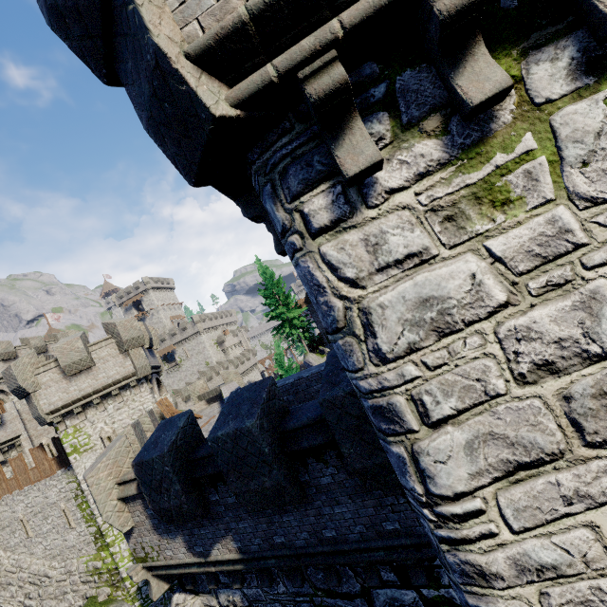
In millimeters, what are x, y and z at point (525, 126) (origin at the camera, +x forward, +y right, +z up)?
(2307, 1690, 1344)

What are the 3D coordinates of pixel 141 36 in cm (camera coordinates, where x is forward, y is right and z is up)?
(225, -120, 198)

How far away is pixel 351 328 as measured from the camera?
2.67 m

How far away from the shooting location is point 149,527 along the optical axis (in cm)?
835

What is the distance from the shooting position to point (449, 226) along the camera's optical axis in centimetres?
244

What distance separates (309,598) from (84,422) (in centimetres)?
1597

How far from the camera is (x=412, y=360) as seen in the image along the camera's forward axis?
2.54 meters

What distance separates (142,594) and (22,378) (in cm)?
1335

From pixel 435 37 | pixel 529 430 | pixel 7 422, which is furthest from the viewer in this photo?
pixel 7 422

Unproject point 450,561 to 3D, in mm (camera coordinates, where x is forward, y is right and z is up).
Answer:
(2664, 1286, -2260)

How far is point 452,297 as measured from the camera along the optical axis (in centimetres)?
246

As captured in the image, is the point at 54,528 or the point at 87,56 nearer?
the point at 87,56

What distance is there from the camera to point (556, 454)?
2373 millimetres

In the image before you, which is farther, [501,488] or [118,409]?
[118,409]

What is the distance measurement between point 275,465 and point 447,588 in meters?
4.08

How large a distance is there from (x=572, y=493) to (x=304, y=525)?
5.39 m

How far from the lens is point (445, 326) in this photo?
2477 mm

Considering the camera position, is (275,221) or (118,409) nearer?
(275,221)

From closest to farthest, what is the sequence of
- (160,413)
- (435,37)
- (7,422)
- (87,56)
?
(435,37)
(87,56)
(160,413)
(7,422)

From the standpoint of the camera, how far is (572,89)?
2.24 m

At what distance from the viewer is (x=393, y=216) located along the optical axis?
251 centimetres

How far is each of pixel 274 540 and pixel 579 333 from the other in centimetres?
712

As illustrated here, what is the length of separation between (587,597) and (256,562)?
6.89m
